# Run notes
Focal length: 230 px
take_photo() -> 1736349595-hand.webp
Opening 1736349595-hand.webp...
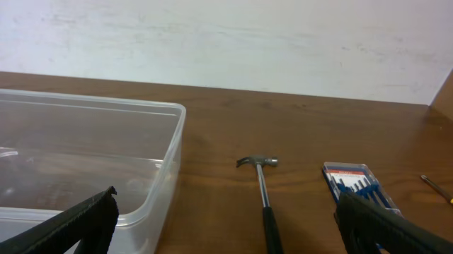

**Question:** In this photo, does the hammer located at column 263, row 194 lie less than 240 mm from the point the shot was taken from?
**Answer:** no

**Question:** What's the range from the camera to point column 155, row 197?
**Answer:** Its depth is about 187 mm.

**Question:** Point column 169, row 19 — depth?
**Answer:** Approximately 523 mm.

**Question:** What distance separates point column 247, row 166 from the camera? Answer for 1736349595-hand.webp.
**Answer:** Its depth is about 365 mm.

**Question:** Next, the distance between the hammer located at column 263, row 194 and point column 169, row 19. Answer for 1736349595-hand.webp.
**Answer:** About 436 mm.

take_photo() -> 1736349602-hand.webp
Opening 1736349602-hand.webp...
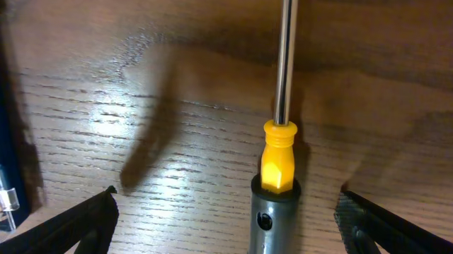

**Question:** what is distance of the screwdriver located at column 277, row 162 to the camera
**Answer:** Around 75 mm.

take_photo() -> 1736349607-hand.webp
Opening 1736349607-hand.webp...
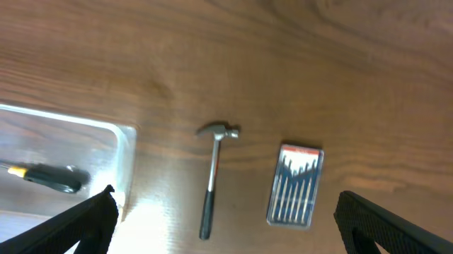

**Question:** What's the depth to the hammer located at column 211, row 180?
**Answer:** The hammer located at column 211, row 180 sits about 364 mm away.

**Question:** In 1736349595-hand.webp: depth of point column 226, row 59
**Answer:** The depth is 568 mm.

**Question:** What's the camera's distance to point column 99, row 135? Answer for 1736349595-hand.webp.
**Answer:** The depth is 343 mm.

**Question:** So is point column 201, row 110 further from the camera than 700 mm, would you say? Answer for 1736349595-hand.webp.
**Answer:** no

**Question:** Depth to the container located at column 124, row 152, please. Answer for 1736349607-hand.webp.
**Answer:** The camera is 351 mm from the container located at column 124, row 152.

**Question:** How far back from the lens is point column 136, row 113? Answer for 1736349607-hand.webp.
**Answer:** It's 349 mm away.

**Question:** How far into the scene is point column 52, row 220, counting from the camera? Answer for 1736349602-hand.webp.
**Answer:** Looks like 68 mm.

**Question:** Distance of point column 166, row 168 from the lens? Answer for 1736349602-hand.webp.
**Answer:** Depth: 95 mm.

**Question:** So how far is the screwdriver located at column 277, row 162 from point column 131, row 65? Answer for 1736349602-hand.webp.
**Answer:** The distance is about 59 mm.

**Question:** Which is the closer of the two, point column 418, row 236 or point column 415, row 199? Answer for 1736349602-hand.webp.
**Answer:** The nearer one is point column 418, row 236.

